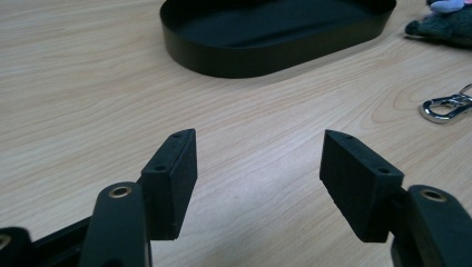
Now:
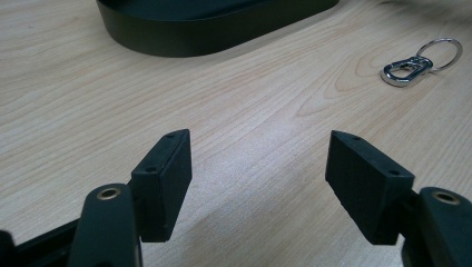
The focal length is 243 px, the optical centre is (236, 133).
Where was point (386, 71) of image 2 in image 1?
[426, 107]
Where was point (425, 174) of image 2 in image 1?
hidden
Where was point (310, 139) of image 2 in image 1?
hidden
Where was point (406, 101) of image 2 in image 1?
[445, 139]
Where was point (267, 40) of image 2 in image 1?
[309, 67]
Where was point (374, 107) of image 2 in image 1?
[410, 141]
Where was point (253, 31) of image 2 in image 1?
[296, 59]
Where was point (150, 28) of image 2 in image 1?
[206, 52]
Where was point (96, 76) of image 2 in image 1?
[156, 90]
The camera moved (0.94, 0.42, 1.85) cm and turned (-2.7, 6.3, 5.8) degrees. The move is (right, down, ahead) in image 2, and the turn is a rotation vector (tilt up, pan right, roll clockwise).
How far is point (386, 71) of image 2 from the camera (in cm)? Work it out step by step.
Same point in image 1: (426, 107)
Lens distortion: small
Without the rotation = (426, 107) rotated by (2.7, -6.3, -5.8) degrees = (384, 81)
Disparity in y = 81 − 71 = 10 px
Pixels from centre = 81 − 133 = -52 px
Depth = (focal length × move down − pixels from centre × move ahead) ÷ disparity = (243 × 0.42 − (-52) × 1.85) ÷ 10 = (102.06 − (-96.2)) ÷ 10 = 198.26 ÷ 10 = 19.8 cm
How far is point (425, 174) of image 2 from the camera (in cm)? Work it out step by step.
Same point in image 1: hidden, so can't triangulate
Depth by eye ≈ 14.1 cm
